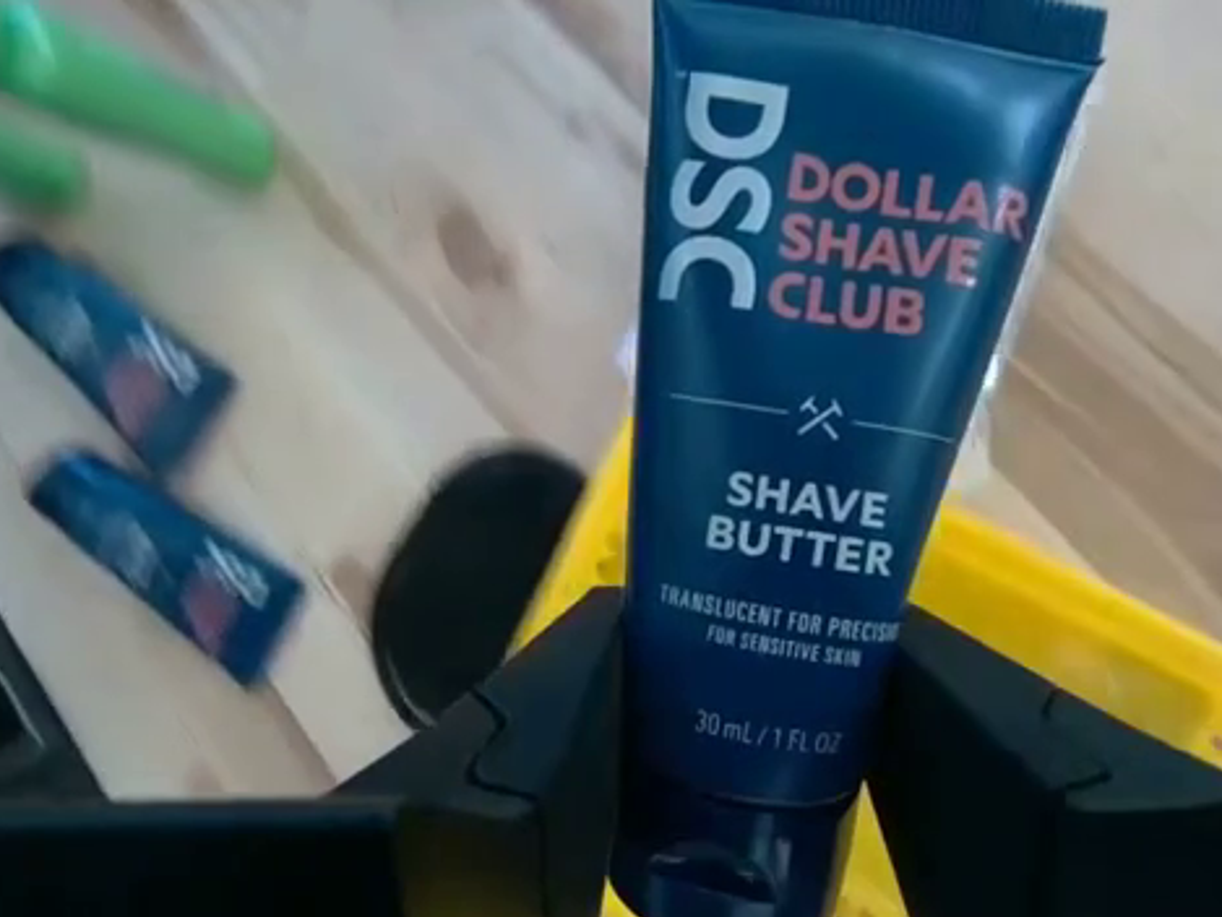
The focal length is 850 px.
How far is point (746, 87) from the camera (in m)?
0.07
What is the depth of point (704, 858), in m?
0.09
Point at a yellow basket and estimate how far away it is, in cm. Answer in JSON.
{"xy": [1179, 686], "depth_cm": 18.9}
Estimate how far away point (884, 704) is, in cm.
8.7
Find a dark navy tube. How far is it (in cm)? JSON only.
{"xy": [217, 587], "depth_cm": 28.2}
